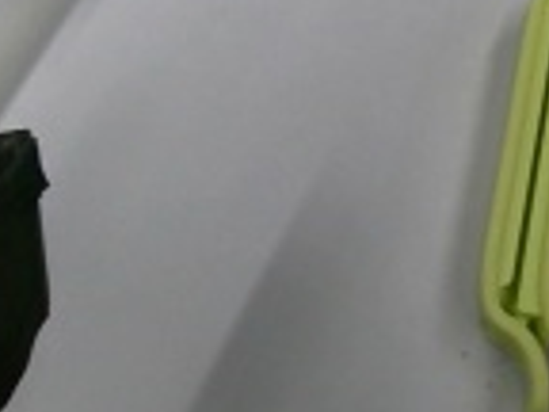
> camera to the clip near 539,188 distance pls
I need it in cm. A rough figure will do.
Its depth is about 12 centimetres.
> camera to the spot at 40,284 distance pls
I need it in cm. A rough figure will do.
Its depth is about 10 centimetres.
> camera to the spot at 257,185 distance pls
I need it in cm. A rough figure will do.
Its depth is about 14 centimetres.
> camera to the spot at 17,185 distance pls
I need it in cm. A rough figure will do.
Its depth is about 9 centimetres.
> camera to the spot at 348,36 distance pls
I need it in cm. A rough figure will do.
Its depth is about 14 centimetres.
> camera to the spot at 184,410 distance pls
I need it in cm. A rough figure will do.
Its depth is about 13 centimetres.
